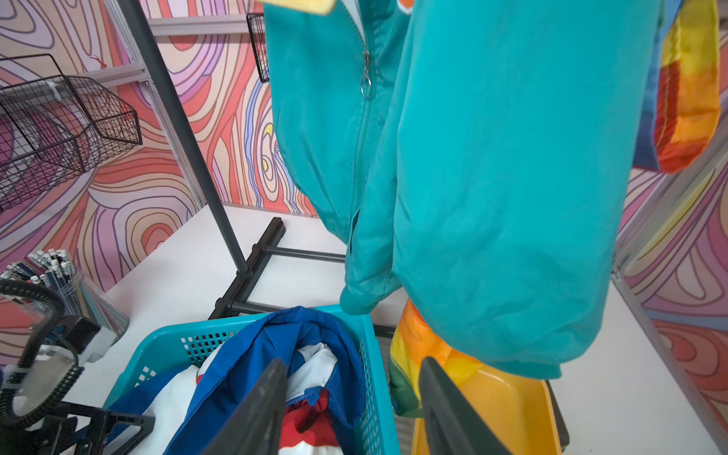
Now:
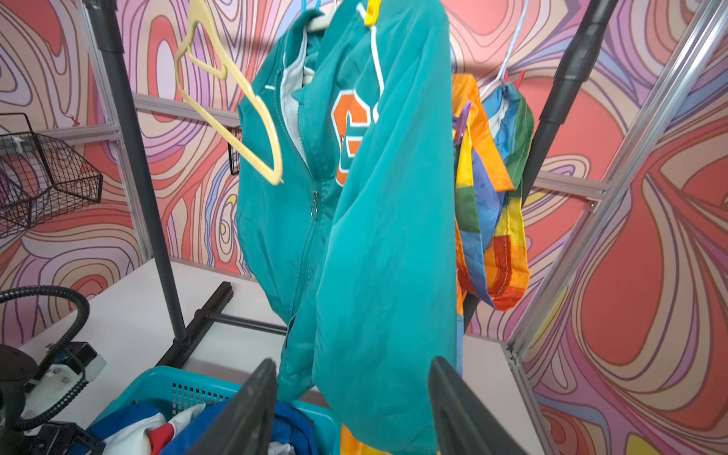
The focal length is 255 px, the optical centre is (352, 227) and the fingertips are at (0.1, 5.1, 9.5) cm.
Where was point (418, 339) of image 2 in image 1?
[561, 196]
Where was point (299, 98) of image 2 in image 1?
out of view
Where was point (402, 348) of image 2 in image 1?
[533, 214]
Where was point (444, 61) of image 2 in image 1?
out of view
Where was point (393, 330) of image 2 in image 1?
[519, 187]
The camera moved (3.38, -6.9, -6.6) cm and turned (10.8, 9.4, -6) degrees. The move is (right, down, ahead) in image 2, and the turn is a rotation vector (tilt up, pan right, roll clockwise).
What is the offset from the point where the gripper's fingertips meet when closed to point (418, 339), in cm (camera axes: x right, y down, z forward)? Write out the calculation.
Match in image 1: (561, 196)
Lens distortion: small
With the camera's turn undone = (561, 196) rotated by (-10.8, -9.4, 6) degrees = (499, 263)
Shift in x = 499 - 418 = 81 px
Pixels from centre = 499 - 352 = 147 px
Depth = (focal length × move right - pixels from centre × move ahead) / shift = (255 × 3.38 - 147 × (-6.6)) / 81 = (861.9 - (-970.2)) / 81 = 1832.1 / 81 = 22.6 cm
Right of the camera ≈ 5.9 cm
Down from the camera ≈ 9.3 cm
From the fingertips = (right, down, depth) - fingertips = (5.9, 9.3, 22.6) - (0.1, 5.1, 9.5) = (5.8, 4.2, 13.1) cm
Between the fingers? no
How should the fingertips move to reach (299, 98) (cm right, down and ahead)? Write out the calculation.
Match in image 1: out of view, so can't triangulate
Estimated depth ≈ 26.3 cm
Right of the camera ≈ -5.4 cm
Down from the camera ≈ -12.4 cm
From the fingertips = (right, down, depth) - fingertips = (-5.4, -12.4, 26.3) - (0.1, 5.1, 9.5) = (-5.5, -17.5, 16.8) cm
Between the fingers? no
